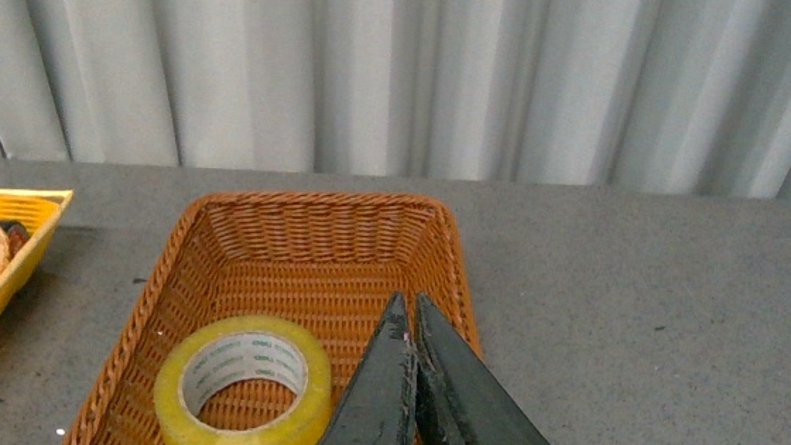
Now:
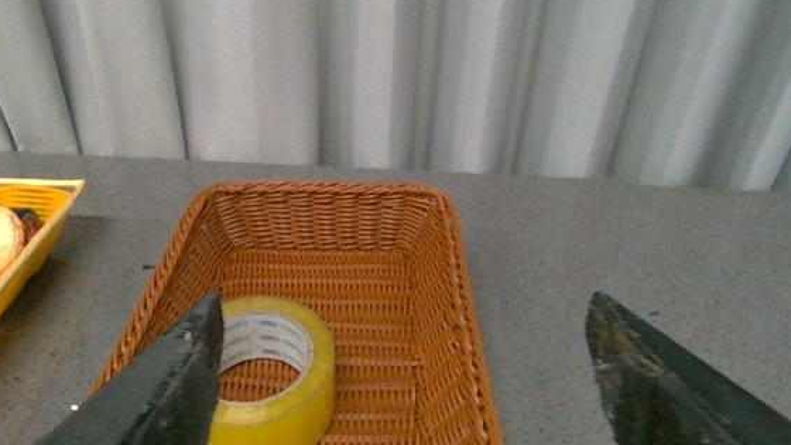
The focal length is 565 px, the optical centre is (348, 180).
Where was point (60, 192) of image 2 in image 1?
[47, 203]
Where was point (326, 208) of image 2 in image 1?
[323, 219]
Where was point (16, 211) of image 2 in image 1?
[1, 223]
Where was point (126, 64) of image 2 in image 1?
[117, 69]
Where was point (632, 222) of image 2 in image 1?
[635, 231]
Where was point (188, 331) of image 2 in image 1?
on the gripper
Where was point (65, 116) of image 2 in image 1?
[55, 122]
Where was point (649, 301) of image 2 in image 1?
[654, 315]
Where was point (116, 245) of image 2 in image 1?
[106, 256]
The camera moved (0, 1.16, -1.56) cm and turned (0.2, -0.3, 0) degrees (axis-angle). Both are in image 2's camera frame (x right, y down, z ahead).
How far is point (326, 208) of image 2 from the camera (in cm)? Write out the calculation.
Match in image 1: (323, 219)
Lens distortion: small
Corrected for the turn = (323, 219) rotated by (-0.2, 0.3, 0) degrees = (326, 221)
Shift in y = 221 - 208 = 13 px
Pixels from centre = 221 - 180 = 41 px
Depth = (focal length * move down - pixels from centre * move ahead) / shift = (565 * 1.16 - 41 * (-1.56)) / 13 = (655.4 - (-63.96)) / 13 = 719.36 / 13 = 55.3 cm
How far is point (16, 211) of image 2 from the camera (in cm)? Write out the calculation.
Match in image 1: (1, 223)
Lens distortion: small
Corrected for the turn = (1, 223) rotated by (-0.2, 0.3, 0) degrees = (5, 225)
Shift in y = 225 - 211 = 14 px
Pixels from centre = 225 - 180 = 45 px
Depth = (focal length * move down - pixels from centre * move ahead) / shift = (565 * 1.16 - 45 * (-1.56)) / 14 = (655.4 - (-70.2)) / 14 = 725.6 / 14 = 51.8 cm
